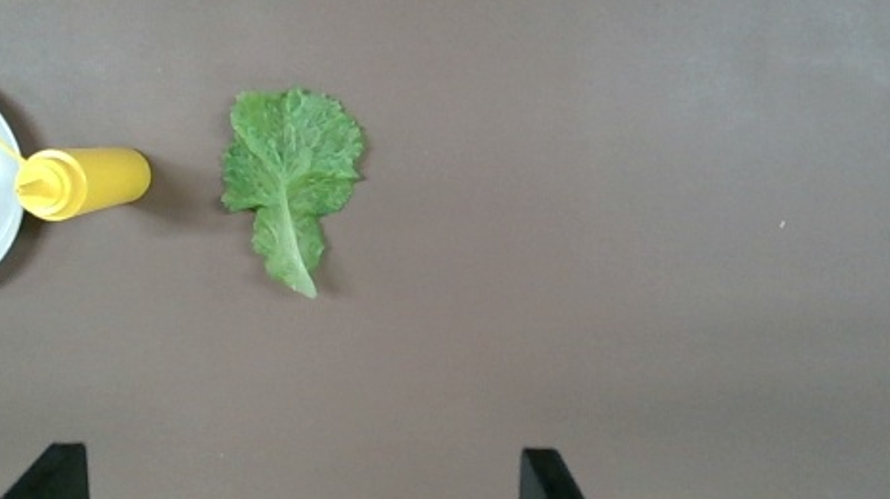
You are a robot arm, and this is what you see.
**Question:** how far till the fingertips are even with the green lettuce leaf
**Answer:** I'd say 45 cm.

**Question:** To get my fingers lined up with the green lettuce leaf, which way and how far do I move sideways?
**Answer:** Close to 4 cm to the left.

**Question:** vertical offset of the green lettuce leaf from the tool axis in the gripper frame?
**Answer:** Nudge it 4 cm up.

